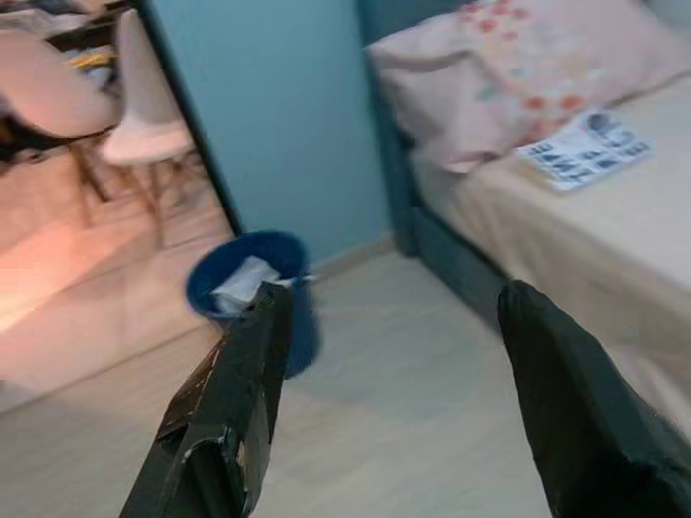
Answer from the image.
**How do the spot at <290, 271> and the spot at <646, 292> compare, which is closer to the camera? Format: JSON**
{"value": "spot at <646, 292>"}

**How do the spot at <537, 336> and the spot at <488, 46> compare, which is closer to the camera? Format: JSON**
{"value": "spot at <537, 336>"}

**How far is the spot at <371, 487> from where the picture was taken, in millimeters? Format: JSON**
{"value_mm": 843}

**Find the depth of the spot at <504, 122>. Give it in millimeters. Format: JSON**
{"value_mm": 878}

**So how far away from us is the spot at <478, 166> in this picture, in millimeters? Format: JSON**
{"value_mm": 888}

